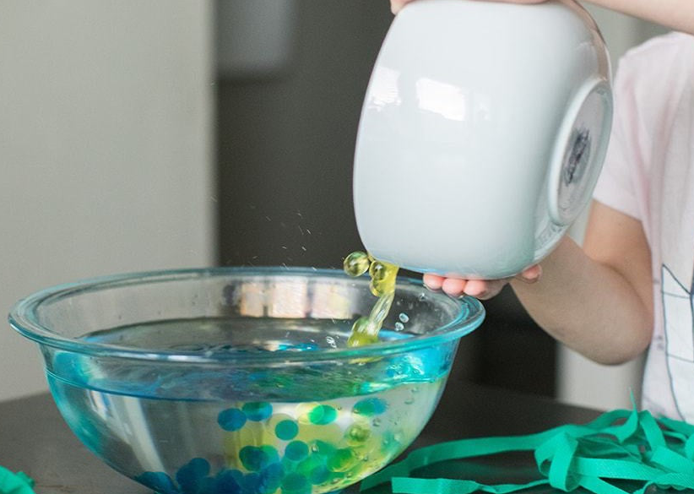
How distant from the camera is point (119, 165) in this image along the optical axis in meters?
2.04

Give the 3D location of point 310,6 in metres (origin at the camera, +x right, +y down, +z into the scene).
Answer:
(-0.08, -0.49, 2.65)

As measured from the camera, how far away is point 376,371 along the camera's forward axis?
2.28 feet

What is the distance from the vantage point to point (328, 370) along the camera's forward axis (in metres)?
0.69

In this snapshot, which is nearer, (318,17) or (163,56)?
(163,56)

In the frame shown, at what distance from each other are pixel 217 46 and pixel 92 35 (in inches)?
29.2

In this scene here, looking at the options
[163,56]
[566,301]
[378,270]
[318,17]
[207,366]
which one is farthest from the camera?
[318,17]

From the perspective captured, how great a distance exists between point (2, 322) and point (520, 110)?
4.63 feet

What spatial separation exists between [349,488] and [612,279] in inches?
16.5

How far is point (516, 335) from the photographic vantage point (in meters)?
2.92

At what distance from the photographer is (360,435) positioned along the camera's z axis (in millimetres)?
695

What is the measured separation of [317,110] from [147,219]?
0.76 metres

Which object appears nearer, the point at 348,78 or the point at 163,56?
the point at 163,56

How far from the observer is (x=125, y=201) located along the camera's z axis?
2.05 m

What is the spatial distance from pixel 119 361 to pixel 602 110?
293mm

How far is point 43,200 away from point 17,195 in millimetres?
47

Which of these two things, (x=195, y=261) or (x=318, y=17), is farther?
(x=318, y=17)

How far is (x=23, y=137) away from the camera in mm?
1915

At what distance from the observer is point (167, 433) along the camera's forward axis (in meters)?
0.67

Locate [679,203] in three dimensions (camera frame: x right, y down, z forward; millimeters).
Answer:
(272, -35, 1083)

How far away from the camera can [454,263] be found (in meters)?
0.68

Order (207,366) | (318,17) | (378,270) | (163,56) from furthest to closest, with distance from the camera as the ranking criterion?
(318,17) → (163,56) → (378,270) → (207,366)

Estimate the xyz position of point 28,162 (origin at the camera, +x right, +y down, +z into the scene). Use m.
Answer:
(-0.48, -0.13, 1.92)
